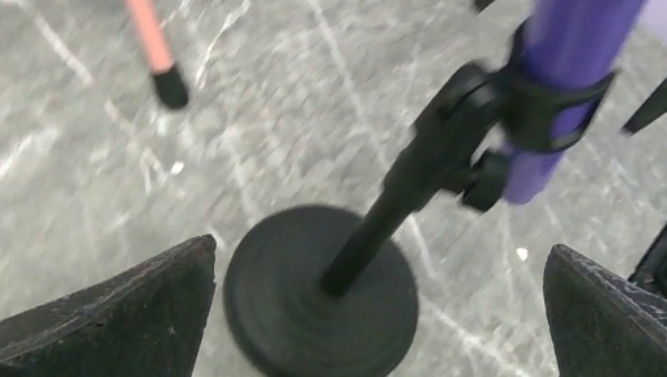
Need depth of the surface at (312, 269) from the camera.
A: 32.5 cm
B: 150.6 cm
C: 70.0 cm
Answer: A: 32.5 cm
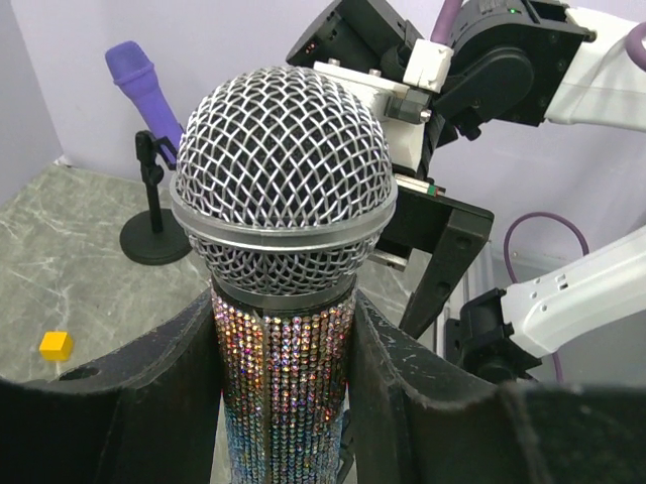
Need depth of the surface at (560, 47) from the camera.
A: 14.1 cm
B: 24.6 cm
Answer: B: 24.6 cm
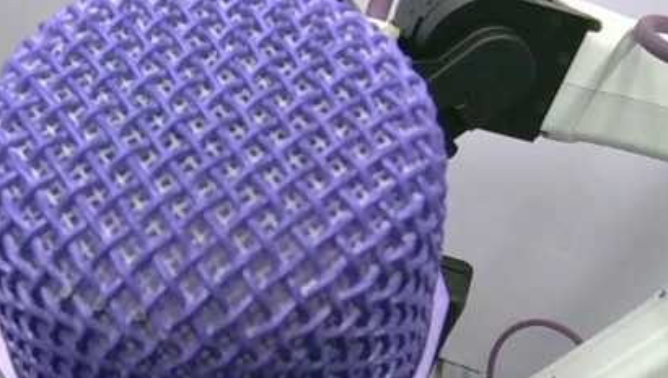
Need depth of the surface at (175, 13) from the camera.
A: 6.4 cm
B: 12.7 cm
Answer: A: 6.4 cm
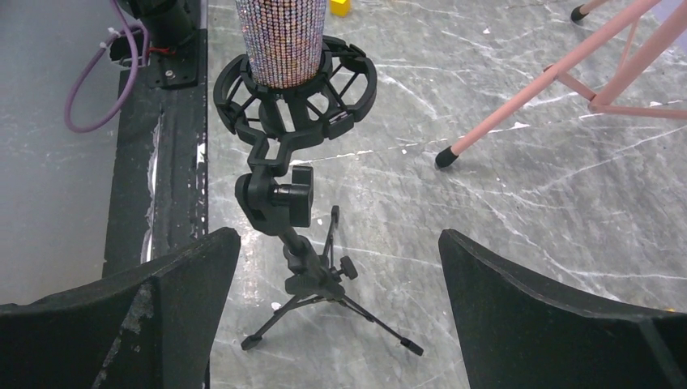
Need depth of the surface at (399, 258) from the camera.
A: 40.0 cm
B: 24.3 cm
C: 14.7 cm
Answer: A: 40.0 cm
